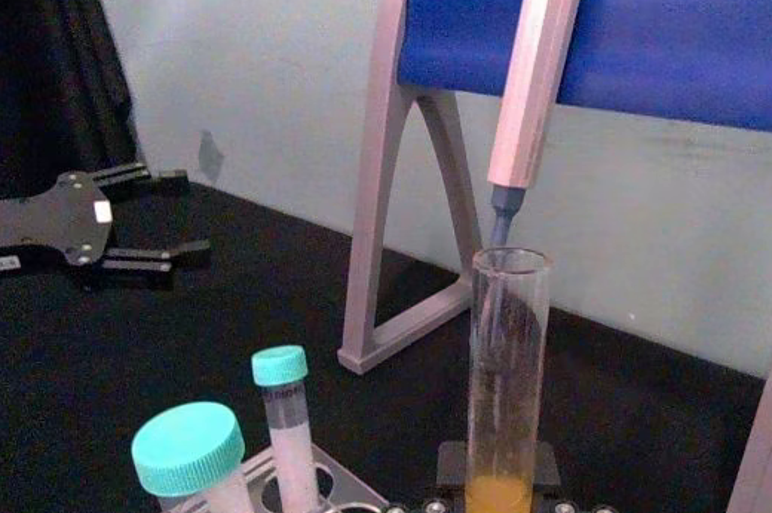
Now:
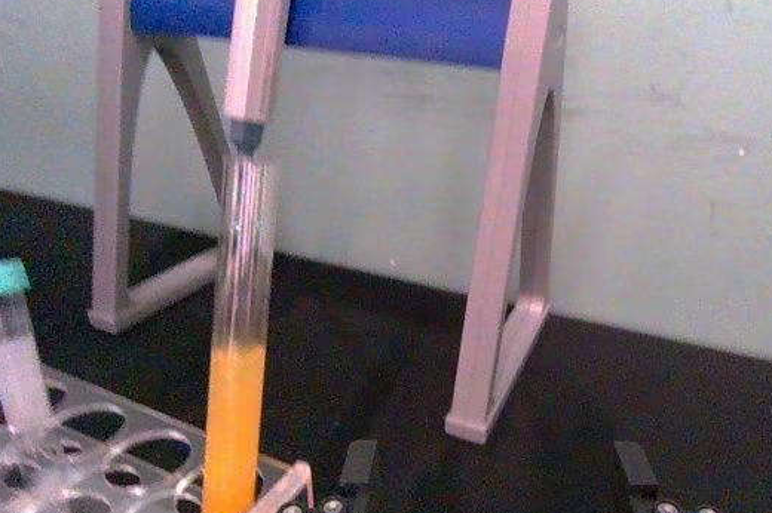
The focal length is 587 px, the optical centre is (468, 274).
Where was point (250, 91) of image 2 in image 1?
[517, 157]
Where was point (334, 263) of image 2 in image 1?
[569, 310]
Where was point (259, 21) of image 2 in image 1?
[534, 81]
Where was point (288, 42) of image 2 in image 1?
[560, 101]
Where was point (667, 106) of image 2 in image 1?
out of view
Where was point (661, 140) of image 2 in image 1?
out of view
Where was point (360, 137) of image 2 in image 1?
[611, 181]
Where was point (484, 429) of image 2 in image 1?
out of view
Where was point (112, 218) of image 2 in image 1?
[367, 266]
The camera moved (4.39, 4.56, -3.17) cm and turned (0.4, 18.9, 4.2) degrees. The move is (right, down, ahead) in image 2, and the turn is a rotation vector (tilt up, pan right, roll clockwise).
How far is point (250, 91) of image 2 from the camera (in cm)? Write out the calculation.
Same point in image 1: (517, 157)
Lens distortion: small
With the camera's turn undone = (517, 157) rotated by (-0.4, -18.9, -4.2) degrees = (311, 162)
Parallax in y = 162 - 91 = 71 px
Pixels from centre = 162 - 274 = -112 px
Depth = (focal length × move down - pixels from centre × move ahead) / parallax = (587 × 4.56 - (-112) × (-3.17)) / 71 = (2676.72 - 355.04) / 71 = 2321.68 / 71 = 32.7 cm
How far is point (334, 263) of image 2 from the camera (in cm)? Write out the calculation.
Same point in image 1: (569, 310)
Lens distortion: small
With the camera's turn undone = (569, 310) rotated by (-0.4, -18.9, -4.2) degrees = (376, 314)
Parallax in y = 314 - 263 = 51 px
Pixels from centre = 314 - 274 = 40 px
Depth = (focal length × move down - pixels from centre × move ahead) / parallax = (587 × 4.56 - 40 × (-3.17)) / 51 = (2676.72 - (-126.8)) / 51 = 2803.52 / 51 = 55.0 cm
